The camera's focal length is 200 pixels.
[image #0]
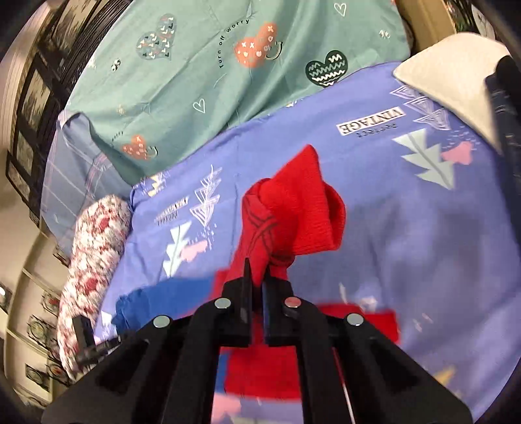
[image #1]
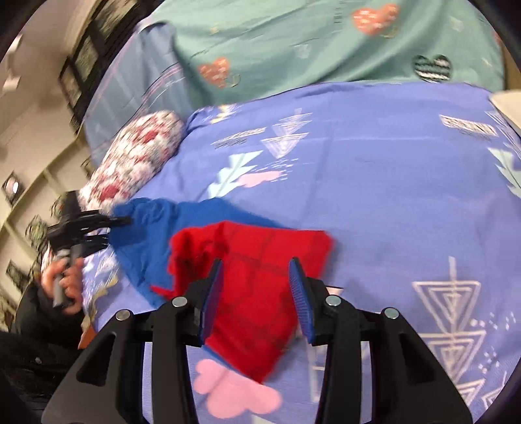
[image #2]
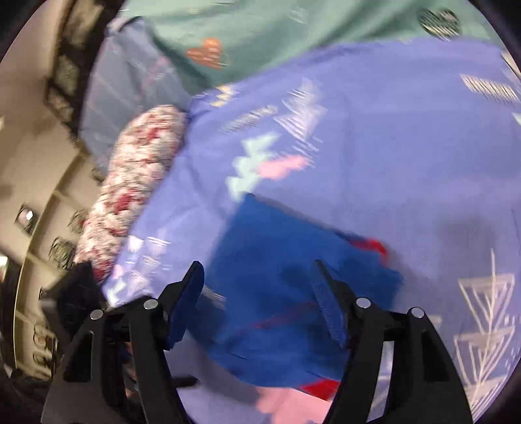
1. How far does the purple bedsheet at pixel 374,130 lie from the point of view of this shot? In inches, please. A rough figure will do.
Roughly 10 inches from the viewpoint.
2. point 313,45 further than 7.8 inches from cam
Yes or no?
Yes.
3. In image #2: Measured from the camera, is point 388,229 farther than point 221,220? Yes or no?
No.
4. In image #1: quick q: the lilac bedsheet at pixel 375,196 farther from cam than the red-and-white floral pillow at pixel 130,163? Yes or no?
No.
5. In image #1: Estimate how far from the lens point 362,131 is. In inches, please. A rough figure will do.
It's roughly 13 inches from the lens.
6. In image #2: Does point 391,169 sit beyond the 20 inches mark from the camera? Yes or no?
No.
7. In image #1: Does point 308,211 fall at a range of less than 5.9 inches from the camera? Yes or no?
No.
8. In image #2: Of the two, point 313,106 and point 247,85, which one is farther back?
Point 247,85, by depth.
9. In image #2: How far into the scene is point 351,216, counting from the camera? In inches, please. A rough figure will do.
The camera is 9 inches from point 351,216.
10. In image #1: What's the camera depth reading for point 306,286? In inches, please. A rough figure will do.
About 4 inches.
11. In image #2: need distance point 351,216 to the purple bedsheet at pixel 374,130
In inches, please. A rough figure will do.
My estimate is 6 inches.
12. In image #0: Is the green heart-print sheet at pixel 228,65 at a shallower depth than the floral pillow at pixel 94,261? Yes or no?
Yes.
